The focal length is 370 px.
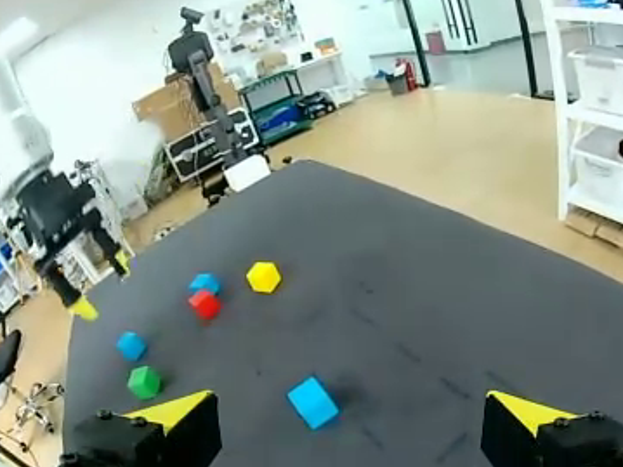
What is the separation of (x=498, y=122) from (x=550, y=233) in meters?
1.59

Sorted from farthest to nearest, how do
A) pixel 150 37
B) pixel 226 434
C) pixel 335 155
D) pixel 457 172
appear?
1. pixel 150 37
2. pixel 335 155
3. pixel 457 172
4. pixel 226 434

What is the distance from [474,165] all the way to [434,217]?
1909 millimetres

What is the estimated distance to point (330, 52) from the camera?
430.4 cm

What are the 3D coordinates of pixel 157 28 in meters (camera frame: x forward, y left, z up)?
(3.359, 1.774, 2.281)

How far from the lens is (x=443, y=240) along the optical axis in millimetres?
466

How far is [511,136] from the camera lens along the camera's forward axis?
2.37 m

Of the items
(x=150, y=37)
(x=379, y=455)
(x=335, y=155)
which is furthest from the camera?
(x=150, y=37)

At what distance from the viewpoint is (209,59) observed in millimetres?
2354

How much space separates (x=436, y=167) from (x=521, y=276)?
83.27 inches

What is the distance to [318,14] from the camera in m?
4.05

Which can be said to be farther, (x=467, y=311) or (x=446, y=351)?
(x=467, y=311)

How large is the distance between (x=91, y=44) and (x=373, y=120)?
3249 millimetres

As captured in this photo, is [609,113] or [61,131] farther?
[61,131]

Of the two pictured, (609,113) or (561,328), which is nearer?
(561,328)

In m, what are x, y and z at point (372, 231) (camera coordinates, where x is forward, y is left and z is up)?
(0.542, -0.090, 0.003)

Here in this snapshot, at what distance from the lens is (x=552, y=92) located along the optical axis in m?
2.69

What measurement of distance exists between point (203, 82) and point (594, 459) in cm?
272.5

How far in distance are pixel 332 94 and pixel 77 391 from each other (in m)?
4.52

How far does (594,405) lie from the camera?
0.21 m

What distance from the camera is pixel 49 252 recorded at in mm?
378

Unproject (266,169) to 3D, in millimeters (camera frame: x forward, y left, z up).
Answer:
(2645, 334, 469)

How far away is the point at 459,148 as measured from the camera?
8.032 feet
